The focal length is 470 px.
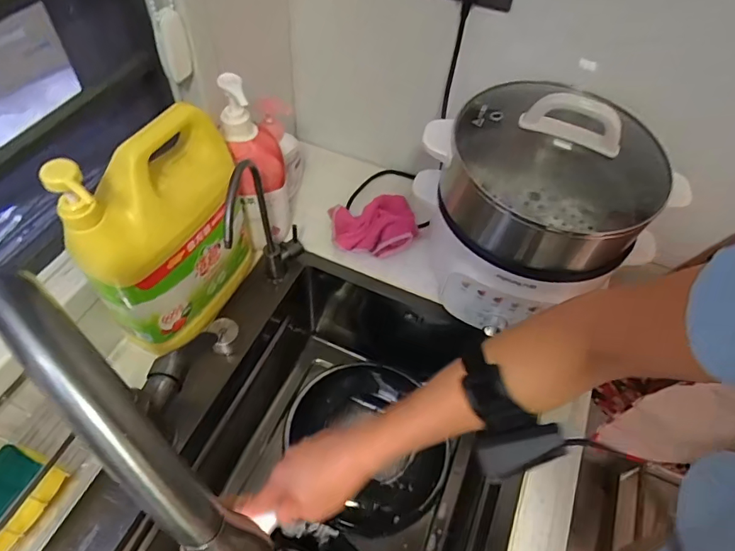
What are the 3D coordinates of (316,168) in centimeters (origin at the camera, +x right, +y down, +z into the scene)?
(-9.9, -20.7, 90.9)

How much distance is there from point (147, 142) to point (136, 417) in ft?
1.078

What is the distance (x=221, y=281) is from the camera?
24.74 inches

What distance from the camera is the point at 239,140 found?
22.89 inches

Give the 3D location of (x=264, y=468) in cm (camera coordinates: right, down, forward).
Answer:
(-16.9, 31.5, 76.9)

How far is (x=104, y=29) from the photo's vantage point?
553 mm

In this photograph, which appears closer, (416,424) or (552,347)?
(552,347)

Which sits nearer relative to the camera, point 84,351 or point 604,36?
point 84,351

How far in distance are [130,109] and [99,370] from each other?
532 mm

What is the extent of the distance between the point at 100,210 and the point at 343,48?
22.99 inches

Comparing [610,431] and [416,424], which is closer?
[416,424]

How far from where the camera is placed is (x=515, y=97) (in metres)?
0.641

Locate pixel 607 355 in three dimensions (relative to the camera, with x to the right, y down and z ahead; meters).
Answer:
(0.177, 0.059, 0.354)

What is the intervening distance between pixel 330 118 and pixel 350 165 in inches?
8.76

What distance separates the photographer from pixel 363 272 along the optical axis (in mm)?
739

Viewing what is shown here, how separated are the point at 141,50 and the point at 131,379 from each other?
16.47 inches

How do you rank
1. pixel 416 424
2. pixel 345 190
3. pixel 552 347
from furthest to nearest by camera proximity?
pixel 345 190, pixel 416 424, pixel 552 347

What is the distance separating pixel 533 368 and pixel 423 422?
104 mm

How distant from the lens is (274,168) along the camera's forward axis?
2.056ft

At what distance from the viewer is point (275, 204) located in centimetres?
67.5

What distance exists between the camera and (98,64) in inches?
22.80

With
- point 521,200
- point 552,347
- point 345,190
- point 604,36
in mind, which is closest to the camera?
point 552,347

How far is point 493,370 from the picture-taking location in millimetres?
395
